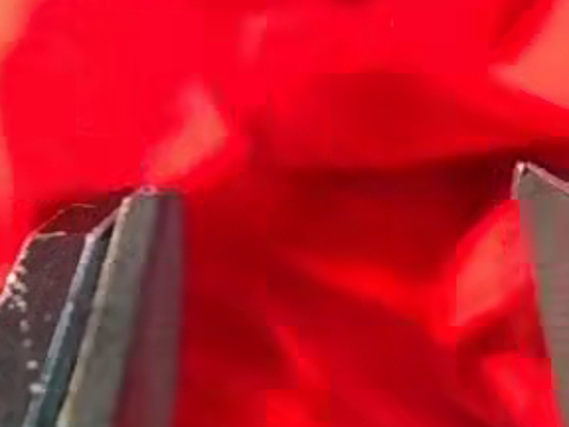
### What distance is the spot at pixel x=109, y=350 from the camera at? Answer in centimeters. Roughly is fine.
6

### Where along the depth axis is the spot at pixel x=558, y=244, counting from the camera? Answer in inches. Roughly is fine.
3

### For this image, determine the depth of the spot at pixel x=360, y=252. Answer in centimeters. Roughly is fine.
12

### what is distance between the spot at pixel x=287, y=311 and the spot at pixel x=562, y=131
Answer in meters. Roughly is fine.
0.05

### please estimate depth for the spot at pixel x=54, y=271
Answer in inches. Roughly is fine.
3

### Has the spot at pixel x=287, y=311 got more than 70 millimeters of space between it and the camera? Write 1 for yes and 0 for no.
1

